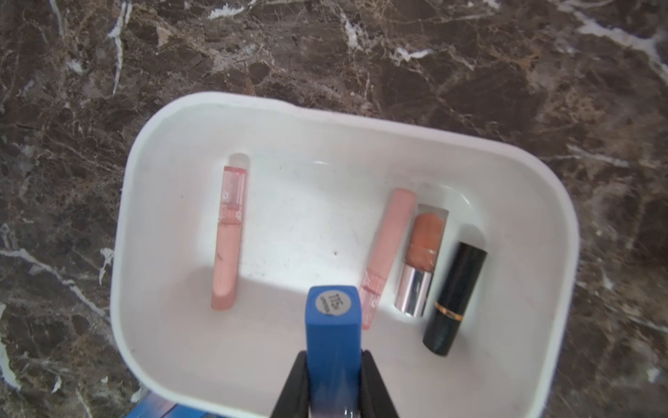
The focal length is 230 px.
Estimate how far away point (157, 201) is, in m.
0.15
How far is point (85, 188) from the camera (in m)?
0.20
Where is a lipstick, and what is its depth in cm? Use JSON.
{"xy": [332, 325], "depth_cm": 7.4}
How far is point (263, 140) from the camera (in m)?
0.17
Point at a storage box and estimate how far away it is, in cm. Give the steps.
Position in the image: (361, 122)
Opposite edges: (116, 234), (568, 315)
Apparent size = √((568 − 116)² + (315 − 234)²) = 459 px
Actual size ≈ 24.5 cm
Depth = focal length × actual size ÷ apparent size = 230 × 24.5 ÷ 459 = 12.3 cm
